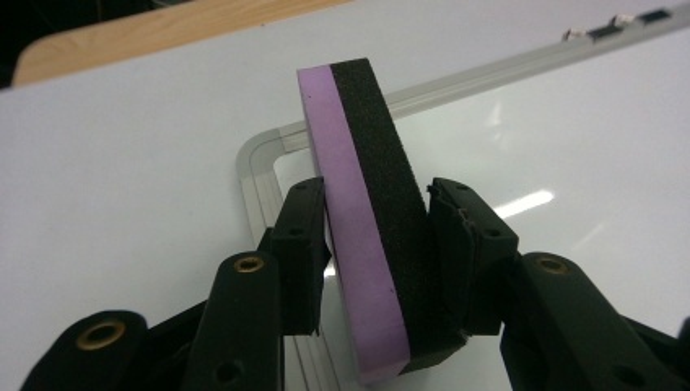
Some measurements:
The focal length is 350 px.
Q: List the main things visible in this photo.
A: gripper, two-tone block, framed whiteboard, table
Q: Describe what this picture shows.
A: A black gripper holds a purple-and-black block, which looks like a whiteboard eraser, above a white surface and a grey-framed whiteboard.
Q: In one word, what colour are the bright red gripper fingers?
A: Black
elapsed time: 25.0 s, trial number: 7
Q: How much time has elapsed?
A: The elapsed time is 25.0 s.
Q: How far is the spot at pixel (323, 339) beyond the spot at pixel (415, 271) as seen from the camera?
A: Roughly 4.6 centimetres.
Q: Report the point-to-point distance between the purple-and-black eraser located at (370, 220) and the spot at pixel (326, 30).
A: Roughly 19.8 centimetres.
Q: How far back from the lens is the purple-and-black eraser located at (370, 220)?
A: Roughly 8.7 centimetres.
